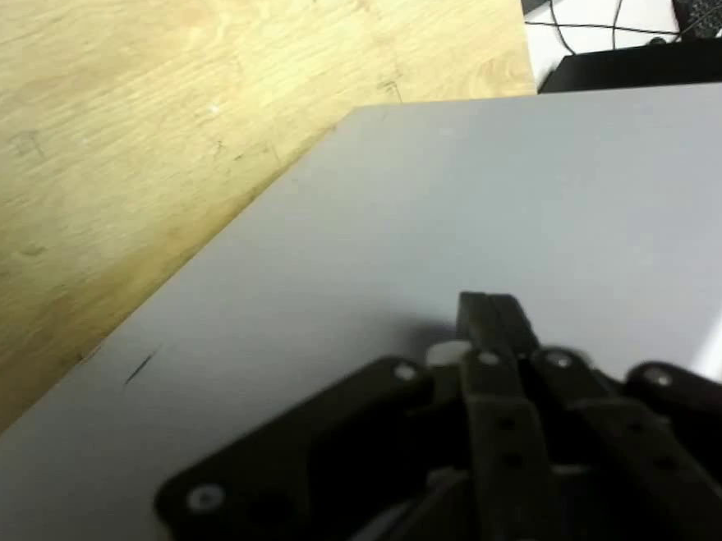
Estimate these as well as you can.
Query: What is the distance between the camera and the worktop at (85, 149) in millimetres? If it isn't there, say null.
Result: 341
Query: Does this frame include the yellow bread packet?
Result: No
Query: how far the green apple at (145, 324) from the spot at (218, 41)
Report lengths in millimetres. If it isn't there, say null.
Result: null
Query: Give me the depth of the spot at (318, 439). Report lengths in millimetres.
Result: 99
Query: Is the spot at (178, 226) less than 160 millimetres out from the lens?
Result: No
